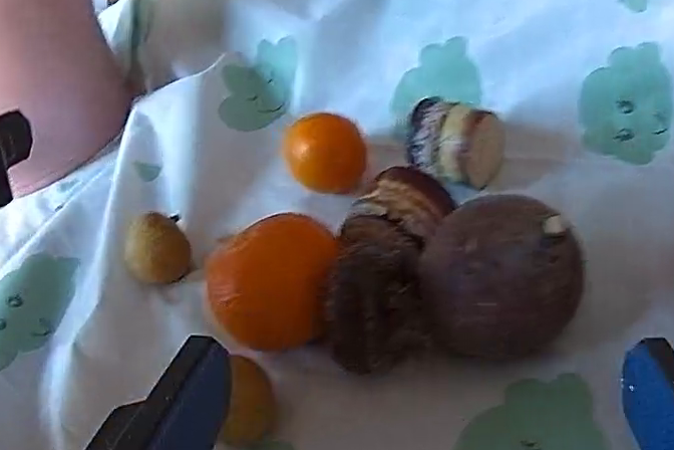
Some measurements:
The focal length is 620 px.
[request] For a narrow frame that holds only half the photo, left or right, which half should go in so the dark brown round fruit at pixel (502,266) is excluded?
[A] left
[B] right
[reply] [A] left
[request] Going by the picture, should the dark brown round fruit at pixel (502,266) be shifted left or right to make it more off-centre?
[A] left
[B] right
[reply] [B] right
